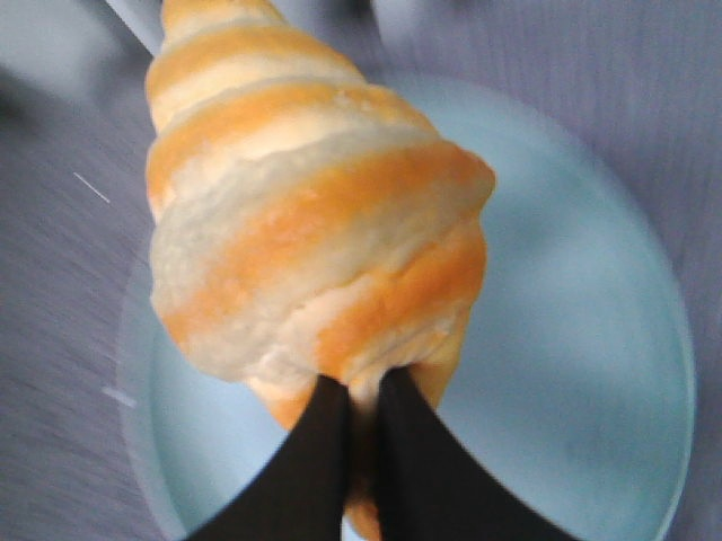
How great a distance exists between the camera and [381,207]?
0.340 feet

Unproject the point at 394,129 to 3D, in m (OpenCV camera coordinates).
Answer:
(0.006, -0.026, 0.112)

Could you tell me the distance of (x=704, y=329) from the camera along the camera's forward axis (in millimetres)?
221

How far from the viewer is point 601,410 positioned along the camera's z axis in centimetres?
20.2

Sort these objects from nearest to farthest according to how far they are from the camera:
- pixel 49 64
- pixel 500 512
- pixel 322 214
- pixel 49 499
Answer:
pixel 500 512 < pixel 322 214 < pixel 49 499 < pixel 49 64

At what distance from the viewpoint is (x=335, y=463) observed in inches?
3.06

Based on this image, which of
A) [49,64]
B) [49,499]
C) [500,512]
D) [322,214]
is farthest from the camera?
[49,64]

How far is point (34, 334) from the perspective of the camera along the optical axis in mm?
251

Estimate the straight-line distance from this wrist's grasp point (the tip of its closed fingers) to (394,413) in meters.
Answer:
0.03

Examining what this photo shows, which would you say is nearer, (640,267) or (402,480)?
(402,480)

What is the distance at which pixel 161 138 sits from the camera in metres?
0.12

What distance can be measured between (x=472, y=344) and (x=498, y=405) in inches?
1.00

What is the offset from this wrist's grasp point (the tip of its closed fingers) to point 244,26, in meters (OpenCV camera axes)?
(-0.027, -0.083, 0.005)

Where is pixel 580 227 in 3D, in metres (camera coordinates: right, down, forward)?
(0.086, -0.013, 0.222)

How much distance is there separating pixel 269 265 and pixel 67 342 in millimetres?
190

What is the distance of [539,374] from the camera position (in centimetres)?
21.5

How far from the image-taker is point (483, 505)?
0.07m

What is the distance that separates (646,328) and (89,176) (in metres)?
0.26

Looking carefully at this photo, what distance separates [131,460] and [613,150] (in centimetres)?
24.6

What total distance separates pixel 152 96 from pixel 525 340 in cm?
16.2

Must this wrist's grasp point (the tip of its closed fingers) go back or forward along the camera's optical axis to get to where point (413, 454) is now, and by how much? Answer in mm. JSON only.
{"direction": "back", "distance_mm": 38}

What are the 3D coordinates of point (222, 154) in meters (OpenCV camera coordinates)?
(-0.029, -0.021, 0.111)

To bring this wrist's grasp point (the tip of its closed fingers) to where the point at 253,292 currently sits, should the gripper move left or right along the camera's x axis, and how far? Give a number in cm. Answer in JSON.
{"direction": "left", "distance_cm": 2.2}

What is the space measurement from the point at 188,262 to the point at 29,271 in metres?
0.20

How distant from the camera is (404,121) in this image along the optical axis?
0.12m

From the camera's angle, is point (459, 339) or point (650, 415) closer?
point (459, 339)

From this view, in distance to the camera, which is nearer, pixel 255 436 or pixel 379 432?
pixel 379 432
